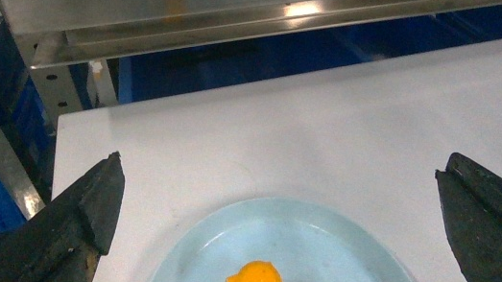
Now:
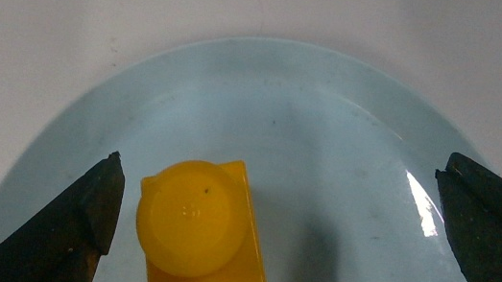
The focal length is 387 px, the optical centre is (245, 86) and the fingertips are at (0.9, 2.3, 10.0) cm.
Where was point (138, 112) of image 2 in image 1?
[200, 251]
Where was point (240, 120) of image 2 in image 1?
[256, 246]
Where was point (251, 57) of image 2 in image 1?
[256, 209]
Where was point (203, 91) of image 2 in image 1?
[233, 233]
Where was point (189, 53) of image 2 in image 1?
[224, 212]
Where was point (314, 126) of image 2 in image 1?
[296, 242]
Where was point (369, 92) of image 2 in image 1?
[322, 219]
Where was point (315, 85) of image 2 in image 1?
[292, 219]
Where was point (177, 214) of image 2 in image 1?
out of view
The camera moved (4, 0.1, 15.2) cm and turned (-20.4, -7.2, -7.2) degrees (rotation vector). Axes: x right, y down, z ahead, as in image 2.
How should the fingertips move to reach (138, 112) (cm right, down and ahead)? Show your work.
In image 1: (200, 251)
Lens distortion: small
Without the rotation = (200, 251) rotated by (20.4, 7.2, 7.2) degrees = (240, 100)
Disparity in x = 240 − 138 = 102 px
Pixels from centre = 240 − 245 = -5 px
Depth = (focal length × move right − pixels from centre × move ahead) ÷ disparity = (387 × 4 − (-5) × 15.2) ÷ 102 = (1548 − (-76)) ÷ 102 = 1624 ÷ 102 = 15.9 cm
Right of the camera = (x − centre x) × depth ÷ focal length = (138 − 245) × 15.9 ÷ 387 = -4.4 cm
Down from the camera = (y − centre y) × depth ÷ focal length = (112 − 86) × 15.9 ÷ 387 = 1.1 cm
Offset = (right, down, depth) − fingertips = (-4.4, 1.1, 15.9) − (0.9, 2.3, 10.0) = (-5.3, -1.2, 5.9) cm
Between the fingers? no
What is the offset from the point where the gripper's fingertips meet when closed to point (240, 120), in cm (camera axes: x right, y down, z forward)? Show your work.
In image 1: (256, 246)
Lens distortion: small
Without the rotation = (256, 246) rotated by (20.4, 7.2, 7.2) degrees = (292, 104)
Disparity in x = 292 − 240 = 52 px
Pixels from centre = 292 − 245 = 47 px
Depth = (focal length × move right − pixels from centre × move ahead) ÷ disparity = (387 × 4 − 47 × 15.2) ÷ 52 = (1548 − 714.4) ÷ 52 = 833.6 ÷ 52 = 16.0 cm
Right of the camera = (x − centre x) × depth ÷ focal length = (240 − 245) × 16.0 ÷ 387 = -0.2 cm
Down from the camera = (y − centre y) × depth ÷ focal length = (120 − 86) × 16.0 ÷ 387 = 1.4 cm
Offset = (right, down, depth) − fingertips = (-0.2, 1.4, 16.0) − (0.9, 2.3, 10.0) = (-1.1, -0.9, 6.0) cm
Between the fingers? no
